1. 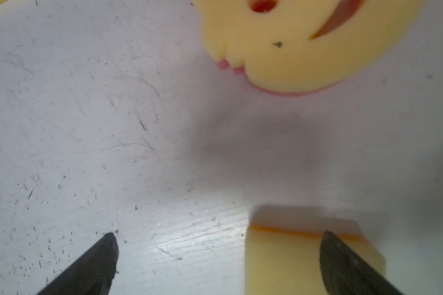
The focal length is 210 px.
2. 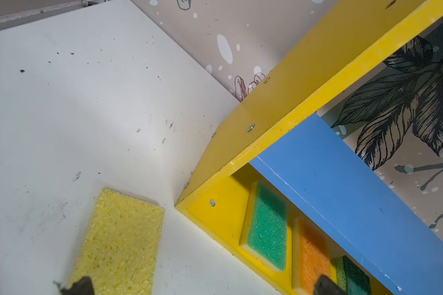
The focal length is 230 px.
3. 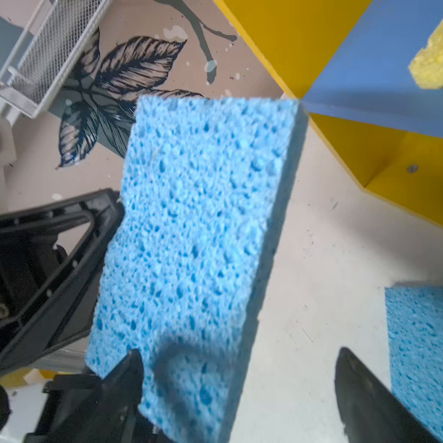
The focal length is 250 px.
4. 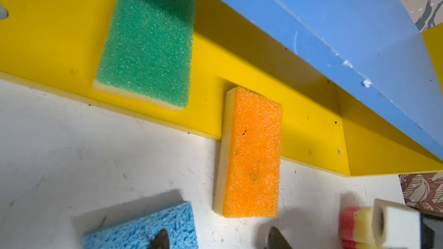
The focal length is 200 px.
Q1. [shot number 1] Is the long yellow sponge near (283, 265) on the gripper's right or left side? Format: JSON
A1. {"answer": "right"}

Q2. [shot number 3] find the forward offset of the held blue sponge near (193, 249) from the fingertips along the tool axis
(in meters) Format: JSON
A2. {"answer_m": 0.020}

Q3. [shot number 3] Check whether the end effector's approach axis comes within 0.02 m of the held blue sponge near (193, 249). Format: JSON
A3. {"answer": false}

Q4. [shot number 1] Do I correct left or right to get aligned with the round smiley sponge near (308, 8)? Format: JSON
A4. {"answer": "right"}

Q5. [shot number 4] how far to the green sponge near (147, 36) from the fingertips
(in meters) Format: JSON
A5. {"answer_m": 0.146}

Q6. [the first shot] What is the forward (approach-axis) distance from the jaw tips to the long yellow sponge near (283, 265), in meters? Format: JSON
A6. {"answer_m": 0.009}

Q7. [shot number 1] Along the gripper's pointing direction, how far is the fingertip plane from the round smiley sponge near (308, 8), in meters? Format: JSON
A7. {"answer_m": 0.043}

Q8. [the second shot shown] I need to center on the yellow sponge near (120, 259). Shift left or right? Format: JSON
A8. {"answer": "left"}

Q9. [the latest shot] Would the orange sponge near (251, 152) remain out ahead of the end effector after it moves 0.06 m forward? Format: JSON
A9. {"answer": true}

